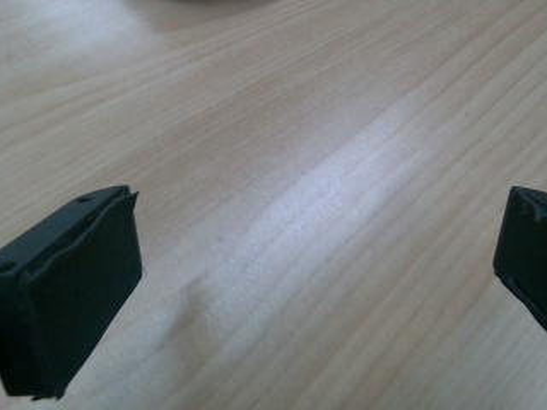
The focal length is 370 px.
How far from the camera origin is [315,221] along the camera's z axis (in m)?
0.139

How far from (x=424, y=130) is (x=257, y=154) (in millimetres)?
73

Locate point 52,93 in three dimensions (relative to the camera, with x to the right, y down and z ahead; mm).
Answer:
(-95, -48, 164)

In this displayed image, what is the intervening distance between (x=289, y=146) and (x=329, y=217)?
35 millimetres

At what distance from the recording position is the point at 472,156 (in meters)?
0.150

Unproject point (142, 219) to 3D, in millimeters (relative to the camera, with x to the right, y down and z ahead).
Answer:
(-48, 5, 139)

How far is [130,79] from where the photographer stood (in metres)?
0.167

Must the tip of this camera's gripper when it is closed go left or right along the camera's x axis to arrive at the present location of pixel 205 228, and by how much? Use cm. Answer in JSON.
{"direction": "left", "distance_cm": 4.1}

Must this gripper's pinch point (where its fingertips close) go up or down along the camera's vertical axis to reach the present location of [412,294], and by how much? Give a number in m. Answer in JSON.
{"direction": "down", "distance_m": 0.029}

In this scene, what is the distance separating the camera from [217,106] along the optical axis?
0.161 metres

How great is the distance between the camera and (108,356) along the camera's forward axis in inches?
4.73

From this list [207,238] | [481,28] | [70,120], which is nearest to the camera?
[207,238]

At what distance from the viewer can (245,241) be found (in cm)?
13.6

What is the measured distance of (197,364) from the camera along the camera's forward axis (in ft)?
0.389

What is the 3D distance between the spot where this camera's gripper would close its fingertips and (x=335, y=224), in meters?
0.029

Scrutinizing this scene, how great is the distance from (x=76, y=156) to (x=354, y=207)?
111 millimetres

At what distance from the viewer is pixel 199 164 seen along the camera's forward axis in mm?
149

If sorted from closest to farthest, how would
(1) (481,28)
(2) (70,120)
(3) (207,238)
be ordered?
(3) (207,238), (2) (70,120), (1) (481,28)

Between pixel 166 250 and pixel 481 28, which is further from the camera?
pixel 481 28

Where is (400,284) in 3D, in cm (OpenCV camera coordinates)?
(4.5, 2.8, 12.9)

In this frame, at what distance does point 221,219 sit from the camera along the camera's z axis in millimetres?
139

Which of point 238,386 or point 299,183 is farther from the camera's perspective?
point 299,183

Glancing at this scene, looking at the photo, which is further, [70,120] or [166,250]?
[70,120]

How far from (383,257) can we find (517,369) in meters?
0.056

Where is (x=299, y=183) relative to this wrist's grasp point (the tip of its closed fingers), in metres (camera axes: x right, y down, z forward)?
(-0.006, -0.010, 0.035)

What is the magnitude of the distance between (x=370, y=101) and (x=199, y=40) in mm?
86
